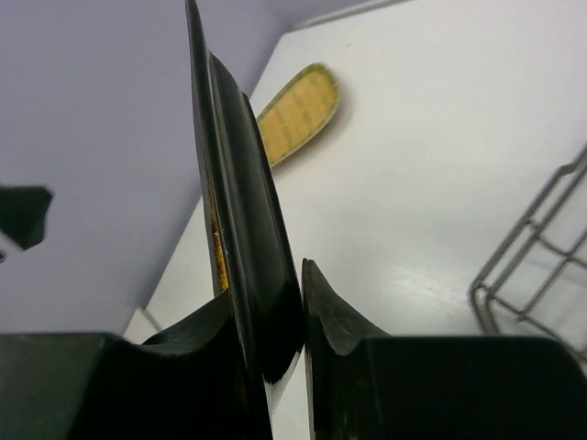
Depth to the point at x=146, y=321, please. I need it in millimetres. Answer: about 761 millimetres
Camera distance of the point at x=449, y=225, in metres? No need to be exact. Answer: about 0.39 metres
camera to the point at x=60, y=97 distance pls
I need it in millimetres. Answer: about 636 millimetres
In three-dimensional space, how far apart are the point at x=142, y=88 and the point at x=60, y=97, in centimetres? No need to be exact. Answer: about 14 centimetres
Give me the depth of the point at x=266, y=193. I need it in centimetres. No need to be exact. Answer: about 13 centimetres
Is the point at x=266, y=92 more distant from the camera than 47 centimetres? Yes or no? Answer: yes
